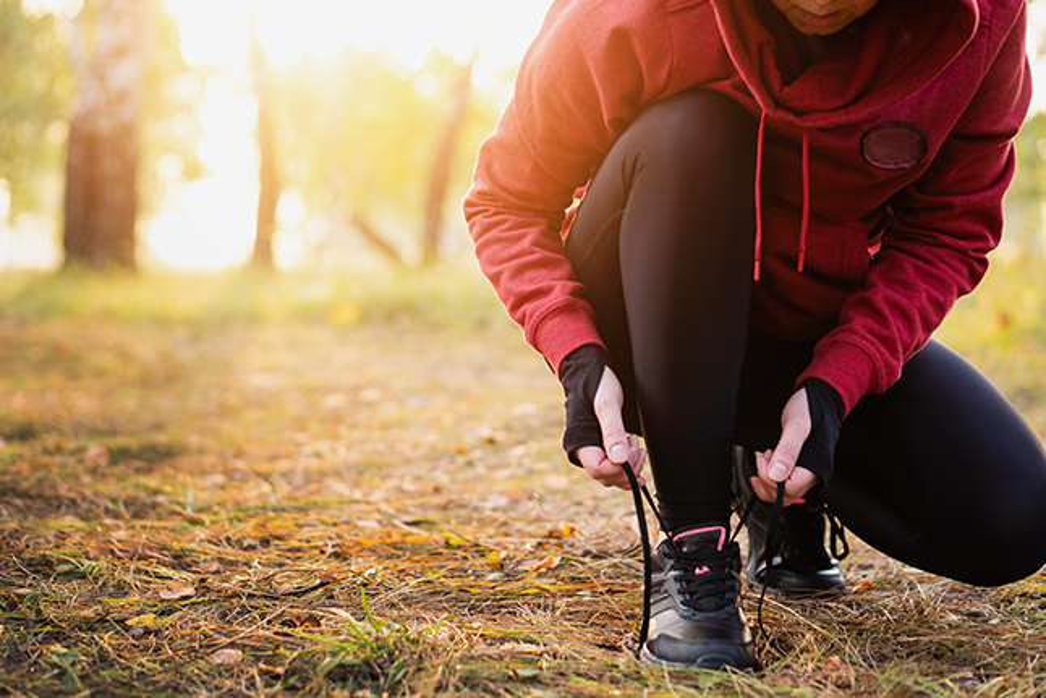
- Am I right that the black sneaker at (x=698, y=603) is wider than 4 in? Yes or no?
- no
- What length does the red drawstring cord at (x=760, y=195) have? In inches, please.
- about 6.3 in
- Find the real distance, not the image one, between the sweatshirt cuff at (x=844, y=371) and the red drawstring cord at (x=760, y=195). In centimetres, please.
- about 18.7 cm
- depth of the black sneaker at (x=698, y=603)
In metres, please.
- about 1.050 m
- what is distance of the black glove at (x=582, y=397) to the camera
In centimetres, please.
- about 106.6 cm
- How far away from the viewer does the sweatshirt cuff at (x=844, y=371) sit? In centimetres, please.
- about 106.7 cm
